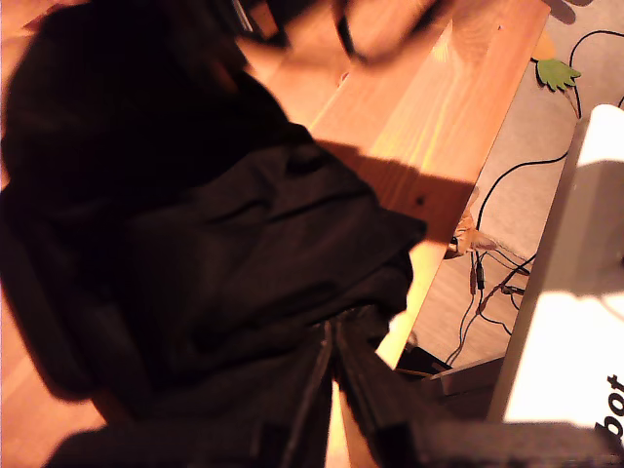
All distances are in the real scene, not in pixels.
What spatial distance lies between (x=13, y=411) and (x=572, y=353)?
357 mm

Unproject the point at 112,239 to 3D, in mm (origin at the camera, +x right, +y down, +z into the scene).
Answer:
(-111, -2, 235)

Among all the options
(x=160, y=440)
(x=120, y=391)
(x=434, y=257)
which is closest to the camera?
(x=160, y=440)

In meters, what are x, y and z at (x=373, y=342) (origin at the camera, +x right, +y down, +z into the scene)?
(0.033, 0.064, 0.283)

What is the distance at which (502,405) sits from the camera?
305 millimetres

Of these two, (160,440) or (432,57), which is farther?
(432,57)

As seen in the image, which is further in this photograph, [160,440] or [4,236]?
[4,236]

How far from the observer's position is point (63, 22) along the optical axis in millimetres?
288

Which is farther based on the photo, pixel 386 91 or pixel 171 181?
pixel 386 91

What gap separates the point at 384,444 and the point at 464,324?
1228 millimetres

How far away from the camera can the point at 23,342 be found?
23.2 centimetres

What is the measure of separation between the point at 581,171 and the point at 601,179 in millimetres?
22

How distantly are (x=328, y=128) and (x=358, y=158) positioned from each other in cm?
3.3

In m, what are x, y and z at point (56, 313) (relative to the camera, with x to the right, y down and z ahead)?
(-0.138, 0.037, 0.230)

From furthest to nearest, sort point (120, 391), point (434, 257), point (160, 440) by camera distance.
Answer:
1. point (434, 257)
2. point (120, 391)
3. point (160, 440)

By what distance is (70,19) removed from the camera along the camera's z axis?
11.37 inches

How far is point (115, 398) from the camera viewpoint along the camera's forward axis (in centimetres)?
23.0

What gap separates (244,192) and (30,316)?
131mm

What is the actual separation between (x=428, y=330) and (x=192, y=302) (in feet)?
3.405

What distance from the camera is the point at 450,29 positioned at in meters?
0.423

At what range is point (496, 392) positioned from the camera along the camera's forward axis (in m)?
0.319

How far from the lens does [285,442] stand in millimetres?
70

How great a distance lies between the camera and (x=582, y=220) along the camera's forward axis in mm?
386
